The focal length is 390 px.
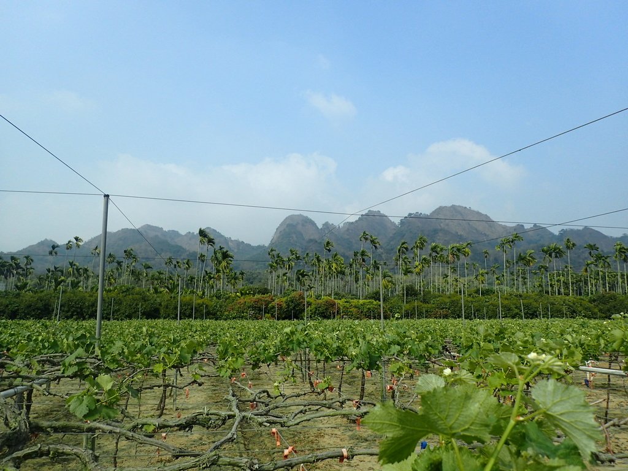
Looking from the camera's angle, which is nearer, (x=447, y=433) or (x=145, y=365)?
(x=447, y=433)

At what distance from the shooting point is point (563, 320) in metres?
31.9

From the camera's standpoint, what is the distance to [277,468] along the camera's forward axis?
215 centimetres

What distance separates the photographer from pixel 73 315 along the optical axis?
1511 inches

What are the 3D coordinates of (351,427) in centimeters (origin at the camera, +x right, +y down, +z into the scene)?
(75, 386, 780)

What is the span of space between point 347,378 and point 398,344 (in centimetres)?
603

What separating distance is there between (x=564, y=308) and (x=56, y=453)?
5392 centimetres

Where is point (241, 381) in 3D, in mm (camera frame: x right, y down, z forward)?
(-2282, 4613, 12289)

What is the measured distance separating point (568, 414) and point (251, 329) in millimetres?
16261

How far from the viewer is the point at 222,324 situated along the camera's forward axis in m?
21.7

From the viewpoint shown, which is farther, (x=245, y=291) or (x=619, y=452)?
(x=245, y=291)

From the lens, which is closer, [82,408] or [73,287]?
[82,408]

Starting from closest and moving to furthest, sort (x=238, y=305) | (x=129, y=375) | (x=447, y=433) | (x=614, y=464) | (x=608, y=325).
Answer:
(x=447, y=433) → (x=614, y=464) → (x=129, y=375) → (x=608, y=325) → (x=238, y=305)

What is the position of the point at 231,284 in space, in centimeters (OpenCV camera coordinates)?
(-1608, 962, 7562)

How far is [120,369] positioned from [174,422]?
334 centimetres

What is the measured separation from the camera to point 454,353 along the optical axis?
33.3 ft

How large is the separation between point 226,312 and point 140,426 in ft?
131

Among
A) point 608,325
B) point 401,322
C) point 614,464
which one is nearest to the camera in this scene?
point 614,464

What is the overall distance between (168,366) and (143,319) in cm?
3235

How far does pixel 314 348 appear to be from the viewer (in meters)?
8.10

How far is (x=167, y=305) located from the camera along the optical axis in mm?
40969

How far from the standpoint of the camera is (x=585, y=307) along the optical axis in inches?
1860

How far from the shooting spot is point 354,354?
6984 millimetres
